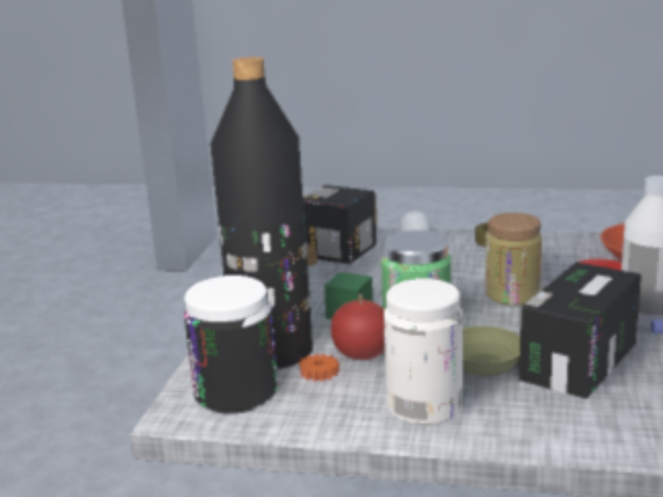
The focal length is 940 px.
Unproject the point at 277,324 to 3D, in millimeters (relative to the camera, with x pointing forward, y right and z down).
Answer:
(950, -55, 77)

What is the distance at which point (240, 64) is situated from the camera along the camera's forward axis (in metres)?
0.885

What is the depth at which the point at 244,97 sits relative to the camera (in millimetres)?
891

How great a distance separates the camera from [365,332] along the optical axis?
0.944 metres

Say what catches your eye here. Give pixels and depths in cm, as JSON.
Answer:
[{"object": "bowl", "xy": [490, 350], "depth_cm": 97.2}, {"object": "box", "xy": [340, 221], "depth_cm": 120.9}]

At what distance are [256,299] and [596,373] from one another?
0.328 m

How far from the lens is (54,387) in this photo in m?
2.711

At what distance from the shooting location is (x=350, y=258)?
1223 mm

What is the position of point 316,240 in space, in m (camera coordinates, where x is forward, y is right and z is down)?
(1.238, -0.021, -0.011)

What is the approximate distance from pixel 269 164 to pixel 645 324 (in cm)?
44.5

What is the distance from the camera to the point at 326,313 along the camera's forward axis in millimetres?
1073

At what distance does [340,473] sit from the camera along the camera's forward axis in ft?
2.739

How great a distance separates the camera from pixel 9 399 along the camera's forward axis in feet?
8.714
